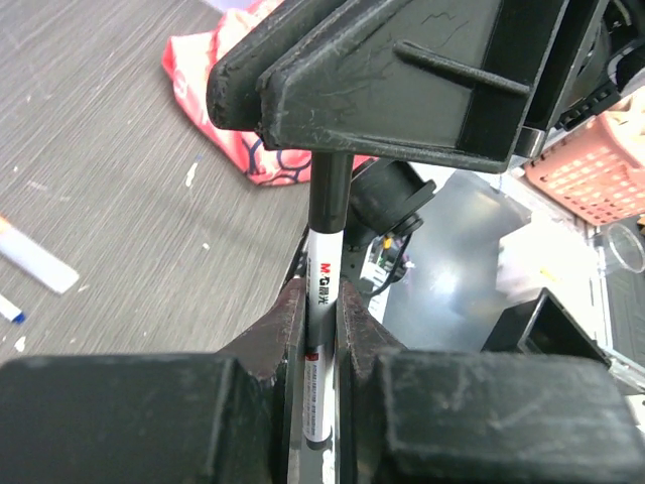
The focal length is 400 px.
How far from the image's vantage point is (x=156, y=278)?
40.0 centimetres

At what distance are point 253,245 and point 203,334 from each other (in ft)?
0.385

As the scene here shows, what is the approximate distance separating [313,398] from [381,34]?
4.70 inches

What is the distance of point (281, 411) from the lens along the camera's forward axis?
7.5cm

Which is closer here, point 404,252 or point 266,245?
point 266,245

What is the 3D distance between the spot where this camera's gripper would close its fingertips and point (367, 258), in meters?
0.385

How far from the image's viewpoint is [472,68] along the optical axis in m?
0.100

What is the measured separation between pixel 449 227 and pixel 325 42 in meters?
0.590

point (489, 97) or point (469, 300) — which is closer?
point (489, 97)

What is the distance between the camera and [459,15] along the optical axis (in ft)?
0.317

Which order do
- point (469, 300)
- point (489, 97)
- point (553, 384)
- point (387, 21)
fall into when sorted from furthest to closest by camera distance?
point (469, 300) → point (489, 97) → point (387, 21) → point (553, 384)

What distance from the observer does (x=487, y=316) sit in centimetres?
58.5

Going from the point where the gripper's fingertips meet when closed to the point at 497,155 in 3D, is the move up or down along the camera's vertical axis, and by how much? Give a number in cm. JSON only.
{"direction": "up", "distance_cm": 4.2}

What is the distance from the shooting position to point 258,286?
447 mm

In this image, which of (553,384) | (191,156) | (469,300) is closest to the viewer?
(553,384)

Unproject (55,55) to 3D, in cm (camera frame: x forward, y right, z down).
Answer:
(44.5, -30.4, -21.4)

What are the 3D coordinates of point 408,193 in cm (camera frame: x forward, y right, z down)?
(40.1, 8.7, -5.1)

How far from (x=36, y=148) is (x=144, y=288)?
18.1 cm

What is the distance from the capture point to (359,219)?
44.4cm

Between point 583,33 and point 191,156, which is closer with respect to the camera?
point 583,33

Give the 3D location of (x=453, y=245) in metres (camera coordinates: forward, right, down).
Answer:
(0.613, 0.202, 0.003)

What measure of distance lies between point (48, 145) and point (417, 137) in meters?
0.436

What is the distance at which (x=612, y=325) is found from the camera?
27.82 inches

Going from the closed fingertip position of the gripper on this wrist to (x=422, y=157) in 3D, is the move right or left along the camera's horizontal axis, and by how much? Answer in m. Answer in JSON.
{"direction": "right", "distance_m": 0.028}

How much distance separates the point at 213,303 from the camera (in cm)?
41.7

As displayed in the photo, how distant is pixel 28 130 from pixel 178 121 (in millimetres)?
154

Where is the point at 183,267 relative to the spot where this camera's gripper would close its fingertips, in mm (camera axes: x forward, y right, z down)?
(268, -145, 8)
